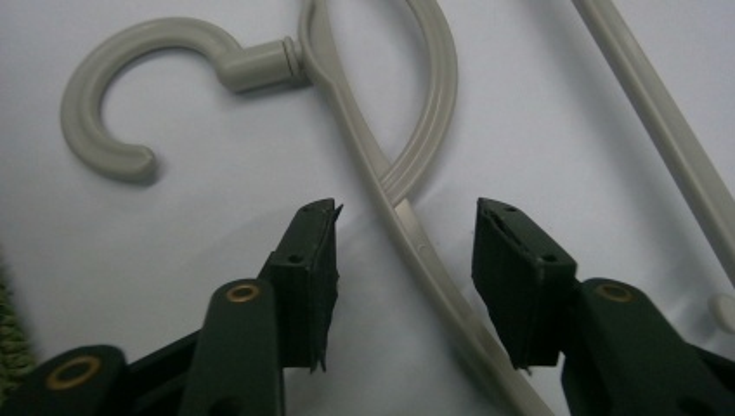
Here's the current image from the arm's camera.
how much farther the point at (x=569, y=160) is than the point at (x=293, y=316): 5.7 cm
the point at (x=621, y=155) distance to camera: 12.9 cm
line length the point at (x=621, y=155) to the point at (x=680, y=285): 4.5 cm
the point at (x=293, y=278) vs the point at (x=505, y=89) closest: the point at (x=293, y=278)
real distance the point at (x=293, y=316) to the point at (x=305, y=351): 0.7 cm
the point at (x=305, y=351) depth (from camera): 7.1 cm
